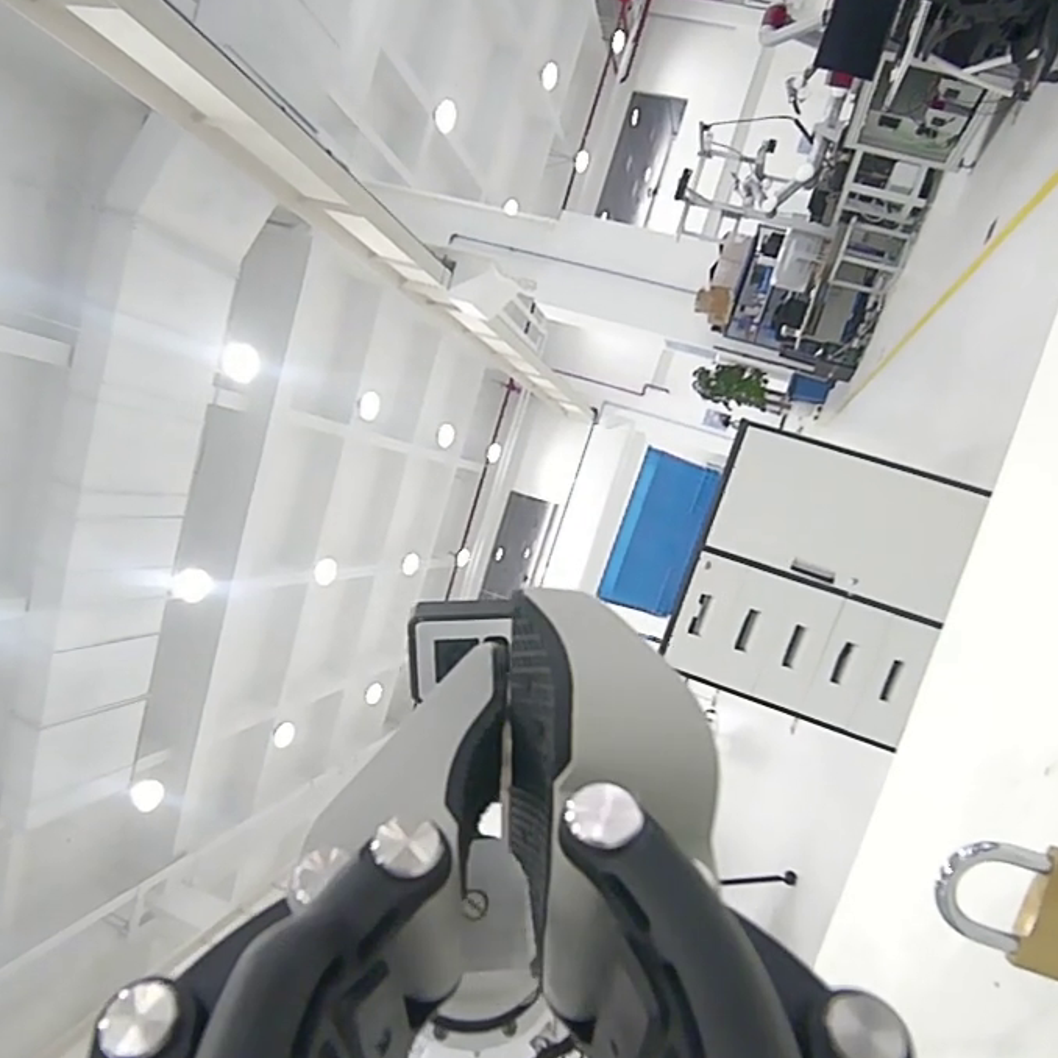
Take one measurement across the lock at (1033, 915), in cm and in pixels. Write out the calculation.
Physical span ≈ 4.3 cm
Edge pixels: (1018, 966), (1056, 847)
Apparent span = √((1056 - 1018)² + (966 - 847)²) = 125 px
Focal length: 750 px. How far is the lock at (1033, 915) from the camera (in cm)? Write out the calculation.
Distance = focal length · physical span / apparent span = 750 · 4.3 / 125 = 25.8 cm
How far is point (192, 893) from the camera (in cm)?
488.9
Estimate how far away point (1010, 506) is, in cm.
45.2
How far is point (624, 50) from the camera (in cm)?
574.6
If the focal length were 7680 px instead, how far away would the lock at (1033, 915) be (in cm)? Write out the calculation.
Distance = focal length · physical span / apparent span = 7680 · 4.3 / 125 = 264.2 cm
